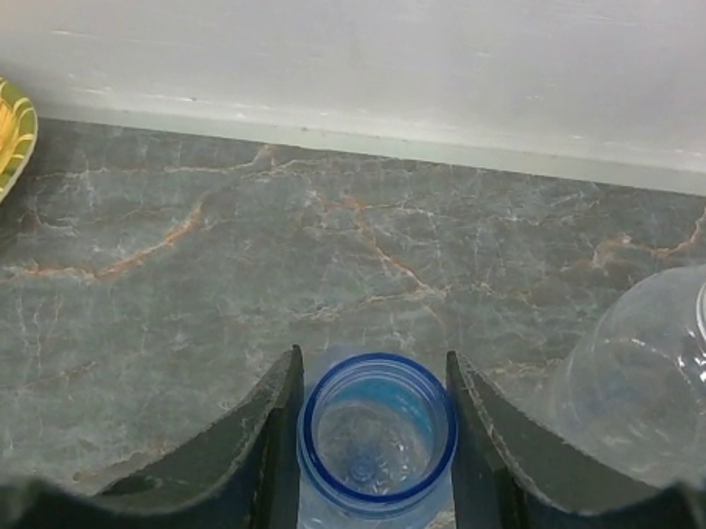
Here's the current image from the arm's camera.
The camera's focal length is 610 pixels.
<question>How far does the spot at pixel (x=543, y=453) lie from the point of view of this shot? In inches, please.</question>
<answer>3.3 in.</answer>
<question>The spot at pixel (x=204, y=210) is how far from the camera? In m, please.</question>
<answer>0.396 m.</answer>
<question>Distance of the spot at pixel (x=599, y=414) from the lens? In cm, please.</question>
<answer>20.6 cm.</answer>
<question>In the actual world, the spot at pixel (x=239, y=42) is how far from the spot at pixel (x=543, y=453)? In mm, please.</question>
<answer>358 mm.</answer>
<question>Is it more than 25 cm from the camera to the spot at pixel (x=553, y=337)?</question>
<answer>Yes.</answer>
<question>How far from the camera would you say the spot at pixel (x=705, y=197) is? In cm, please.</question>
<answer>39.9 cm.</answer>
